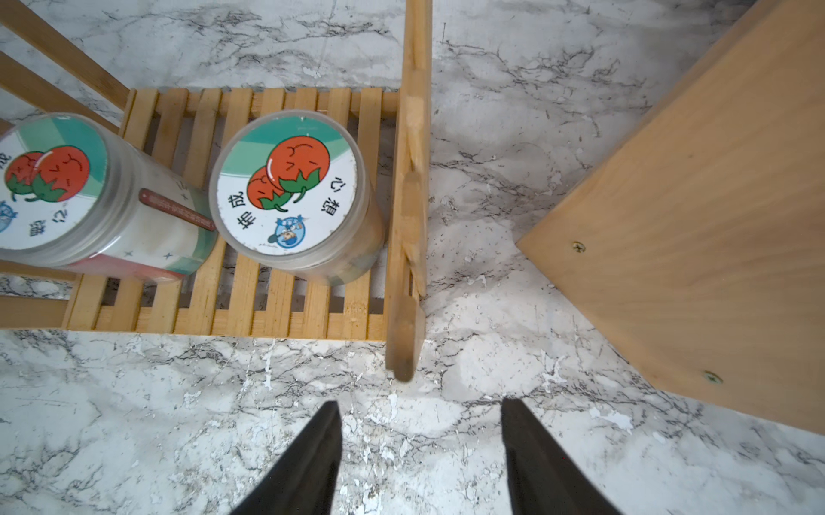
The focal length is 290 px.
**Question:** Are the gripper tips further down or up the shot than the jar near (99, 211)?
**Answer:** Down

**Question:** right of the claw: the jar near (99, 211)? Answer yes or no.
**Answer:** No

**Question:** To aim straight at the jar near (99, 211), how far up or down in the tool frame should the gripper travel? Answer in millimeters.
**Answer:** up: 38

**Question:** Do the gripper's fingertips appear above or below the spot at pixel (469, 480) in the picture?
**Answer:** Above

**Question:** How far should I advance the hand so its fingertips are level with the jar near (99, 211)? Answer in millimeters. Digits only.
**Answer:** 84

